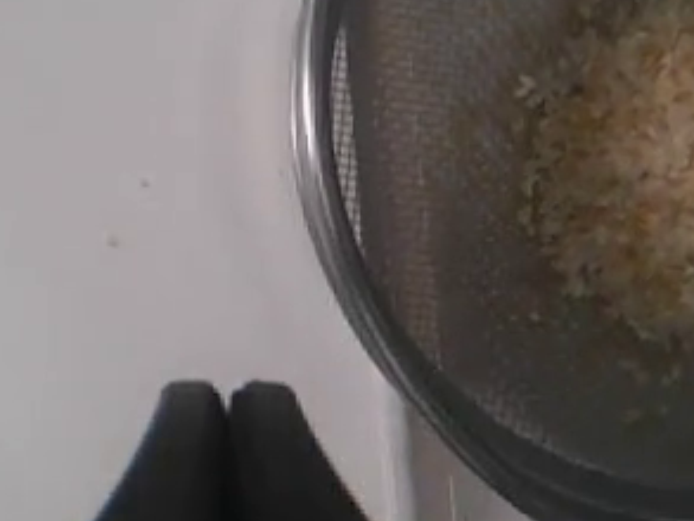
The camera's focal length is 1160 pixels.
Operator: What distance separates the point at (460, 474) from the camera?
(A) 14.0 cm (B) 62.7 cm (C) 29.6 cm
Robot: C
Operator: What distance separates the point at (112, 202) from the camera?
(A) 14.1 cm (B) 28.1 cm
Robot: B
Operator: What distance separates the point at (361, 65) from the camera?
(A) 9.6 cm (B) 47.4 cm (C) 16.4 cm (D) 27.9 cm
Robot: D
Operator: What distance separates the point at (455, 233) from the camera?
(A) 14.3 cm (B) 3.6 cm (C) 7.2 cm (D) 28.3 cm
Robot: D
